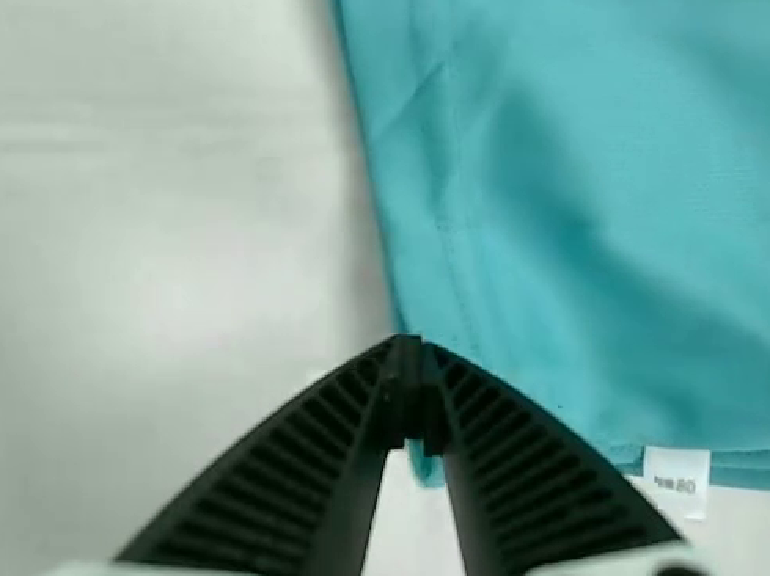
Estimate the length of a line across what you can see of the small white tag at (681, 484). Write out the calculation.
Real size ~ 1.6 cm
Edge pixels: (645, 482), (709, 486)
Apparent size = sqrt((709 - 645)**2 + (486 - 482)**2) = 64 px
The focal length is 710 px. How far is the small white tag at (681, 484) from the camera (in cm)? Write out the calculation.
Depth = focal length * real size / apparent size = 710 * 1.6 / 64 = 17.8 cm
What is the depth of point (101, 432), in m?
0.180
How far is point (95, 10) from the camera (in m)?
0.148
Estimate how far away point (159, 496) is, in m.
0.186
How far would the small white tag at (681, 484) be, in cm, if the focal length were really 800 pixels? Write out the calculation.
Depth = focal length * real size / apparent size = 800 * 1.6 / 64 = 20.0 cm
